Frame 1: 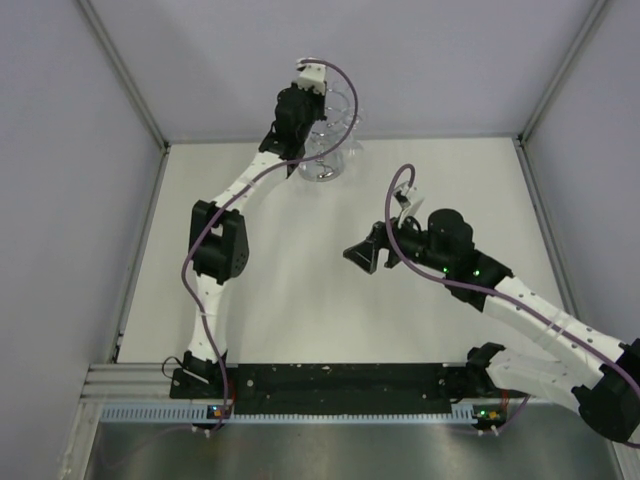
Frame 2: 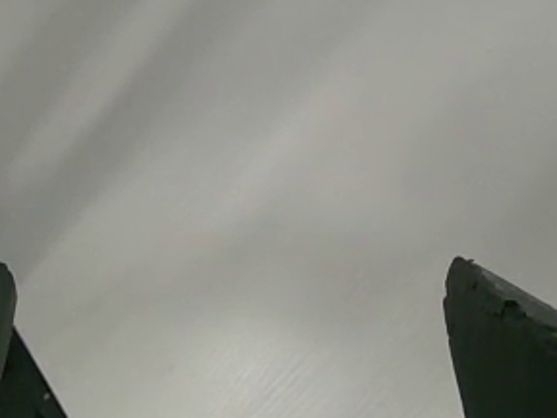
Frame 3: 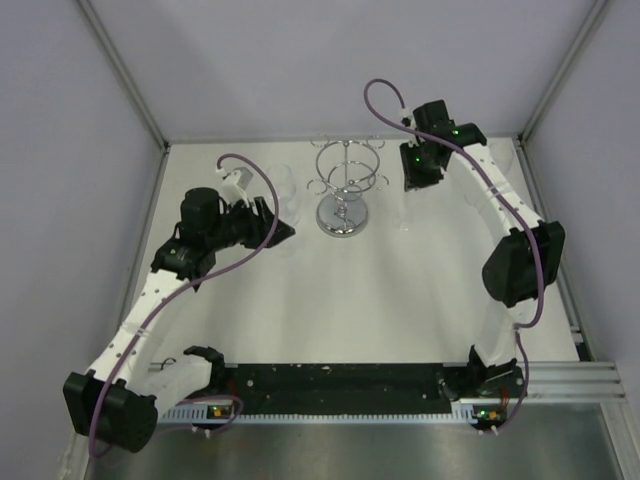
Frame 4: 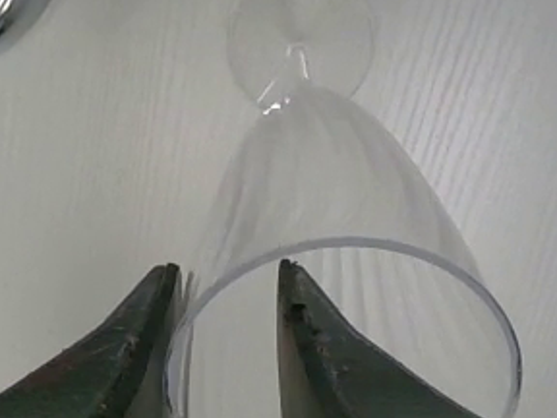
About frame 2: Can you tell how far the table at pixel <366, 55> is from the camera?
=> Approx. 16.9 inches.
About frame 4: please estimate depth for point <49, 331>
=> Approx. 14.0 inches.
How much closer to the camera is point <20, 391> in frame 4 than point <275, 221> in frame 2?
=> 13.3 inches.
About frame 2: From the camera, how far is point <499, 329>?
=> Approx. 4.8 inches.
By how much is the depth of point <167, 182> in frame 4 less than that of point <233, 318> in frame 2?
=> 3.6 inches.
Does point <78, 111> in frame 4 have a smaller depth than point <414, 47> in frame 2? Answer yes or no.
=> Yes.
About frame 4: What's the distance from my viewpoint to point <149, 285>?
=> Approx. 5.1 inches.
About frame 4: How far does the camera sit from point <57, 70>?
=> Approx. 12.2 inches.
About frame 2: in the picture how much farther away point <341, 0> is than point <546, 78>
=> Approx. 2.9 inches.
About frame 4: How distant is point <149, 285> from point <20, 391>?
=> Approx. 1.8 inches.
